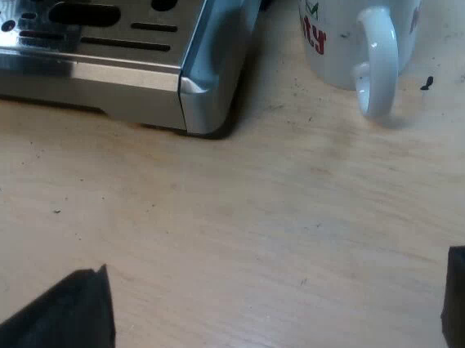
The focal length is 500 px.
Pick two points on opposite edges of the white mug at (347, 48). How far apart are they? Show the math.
Actual size ≈ 7.4 cm
Opposite edges: (305, 48), (413, 48)
Apparent size = 413 − 305 = 108 px
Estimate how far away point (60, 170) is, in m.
0.37
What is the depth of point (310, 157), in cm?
34.8
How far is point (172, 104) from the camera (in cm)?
33.4
